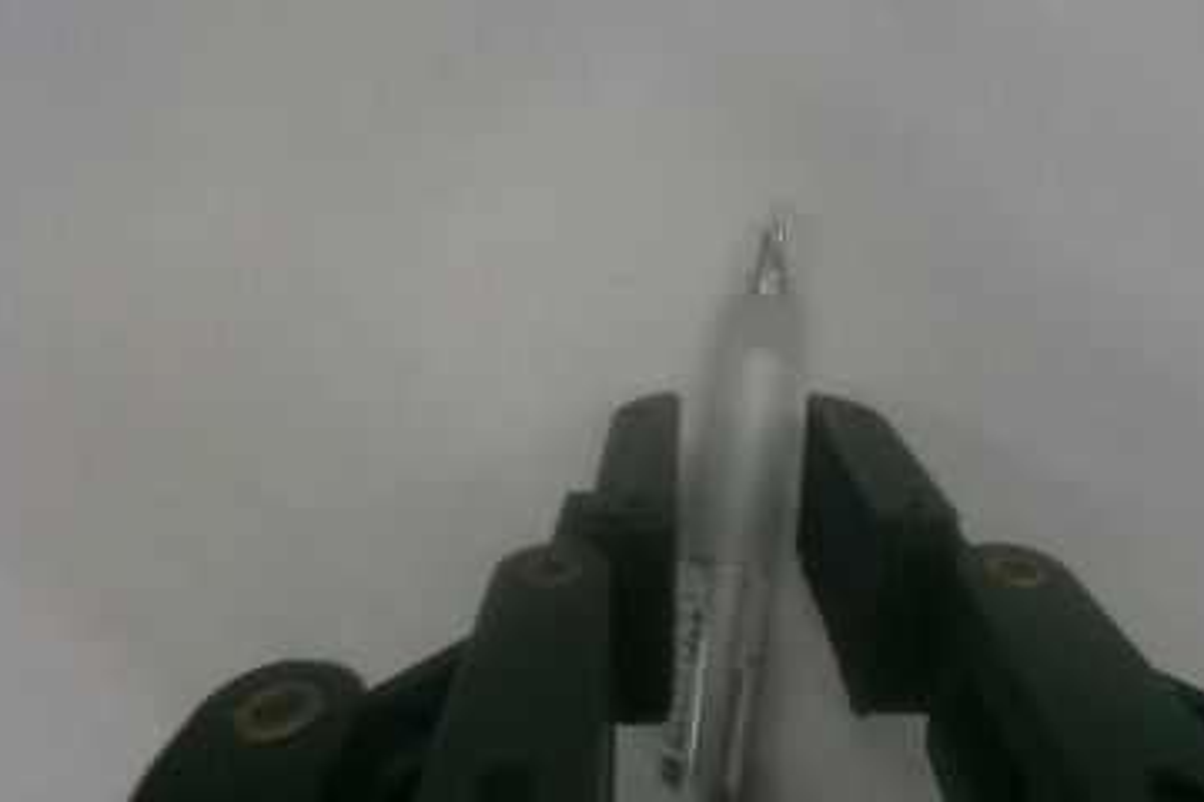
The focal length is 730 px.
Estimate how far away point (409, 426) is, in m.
0.118
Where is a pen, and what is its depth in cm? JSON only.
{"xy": [730, 532], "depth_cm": 10.3}
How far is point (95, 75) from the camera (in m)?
0.131
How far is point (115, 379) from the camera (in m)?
0.122
